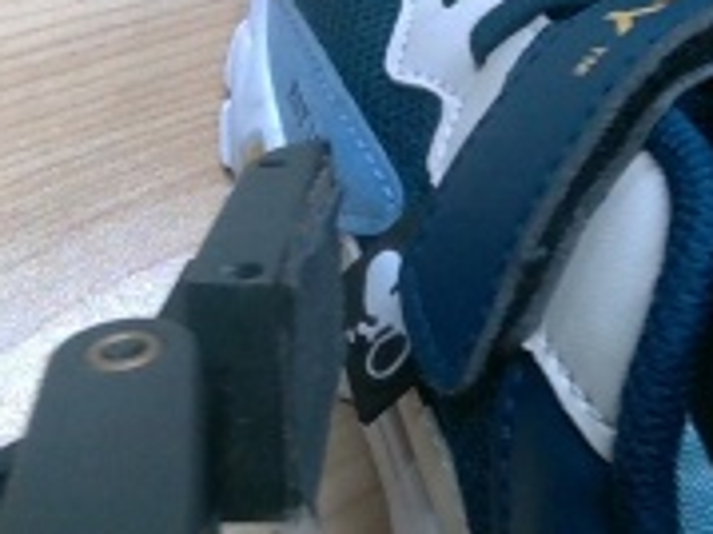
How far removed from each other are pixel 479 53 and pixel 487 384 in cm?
5.1

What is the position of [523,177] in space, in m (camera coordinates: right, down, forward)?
(0.017, -0.009, 0.085)

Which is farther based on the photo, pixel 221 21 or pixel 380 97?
pixel 221 21

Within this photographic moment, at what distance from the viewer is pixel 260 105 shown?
152 millimetres

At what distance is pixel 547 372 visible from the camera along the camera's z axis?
0.082m

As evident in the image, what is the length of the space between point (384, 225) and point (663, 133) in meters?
0.039

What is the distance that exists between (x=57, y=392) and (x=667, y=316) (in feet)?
0.162

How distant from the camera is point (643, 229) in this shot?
0.260 feet

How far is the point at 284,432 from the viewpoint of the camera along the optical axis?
0.080 metres

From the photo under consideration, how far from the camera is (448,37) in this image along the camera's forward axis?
0.406 feet

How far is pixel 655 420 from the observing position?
74mm

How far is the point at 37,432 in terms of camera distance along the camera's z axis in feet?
0.220

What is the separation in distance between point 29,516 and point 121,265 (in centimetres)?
10.5

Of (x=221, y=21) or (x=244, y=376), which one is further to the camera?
(x=221, y=21)

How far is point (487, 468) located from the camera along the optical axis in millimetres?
91

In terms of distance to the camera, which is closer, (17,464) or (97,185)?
(17,464)

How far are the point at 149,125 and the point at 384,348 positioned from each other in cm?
9.6

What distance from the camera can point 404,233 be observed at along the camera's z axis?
0.102 meters

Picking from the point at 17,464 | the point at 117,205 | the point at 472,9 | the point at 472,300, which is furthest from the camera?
the point at 117,205

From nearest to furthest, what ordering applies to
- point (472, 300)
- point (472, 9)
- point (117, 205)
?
point (472, 300)
point (472, 9)
point (117, 205)

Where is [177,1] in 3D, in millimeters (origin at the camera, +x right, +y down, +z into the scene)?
(-38, -56, 186)

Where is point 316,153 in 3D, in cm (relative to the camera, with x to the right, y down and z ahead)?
(-0.5, -1.4, 10.5)

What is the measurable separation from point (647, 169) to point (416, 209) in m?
0.030
